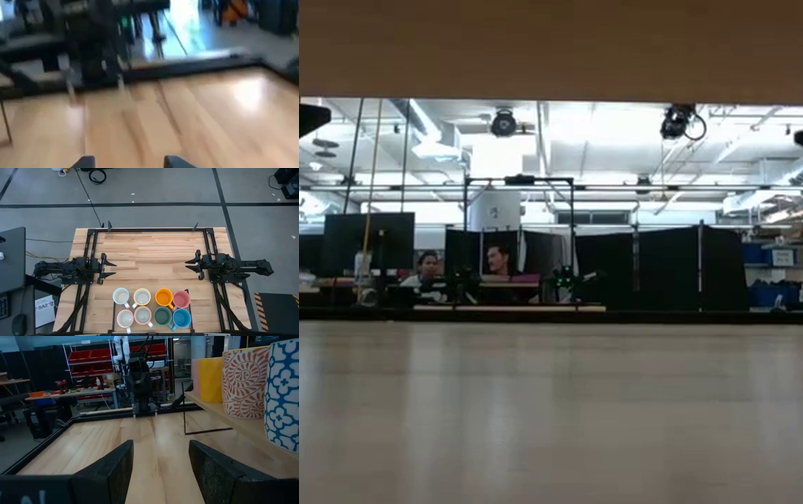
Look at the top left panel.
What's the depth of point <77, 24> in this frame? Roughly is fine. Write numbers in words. fifty-eight centimetres
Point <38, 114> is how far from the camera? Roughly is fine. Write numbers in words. sixty-four centimetres
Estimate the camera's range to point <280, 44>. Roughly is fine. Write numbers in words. four hundred eighteen centimetres
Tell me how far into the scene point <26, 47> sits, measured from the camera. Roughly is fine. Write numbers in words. one hundred three centimetres
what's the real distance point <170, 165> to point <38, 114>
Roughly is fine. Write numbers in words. fifty-nine centimetres
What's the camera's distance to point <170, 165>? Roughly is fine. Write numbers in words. ten centimetres
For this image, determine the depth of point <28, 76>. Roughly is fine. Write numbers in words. seventy-four centimetres
